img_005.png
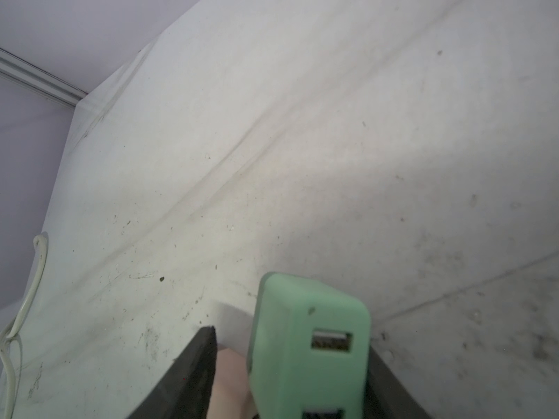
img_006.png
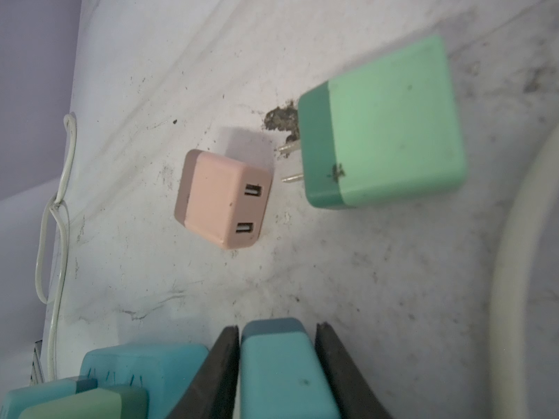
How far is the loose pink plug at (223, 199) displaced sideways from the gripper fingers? 2.3 centimetres to the left.
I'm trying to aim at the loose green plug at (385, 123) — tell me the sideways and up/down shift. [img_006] 3.3 centimetres to the right and 7.6 centimetres up.
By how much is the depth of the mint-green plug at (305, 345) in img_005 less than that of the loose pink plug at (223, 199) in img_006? 4.8 centimetres.
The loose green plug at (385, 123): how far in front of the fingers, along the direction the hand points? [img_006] 0.8 centimetres.
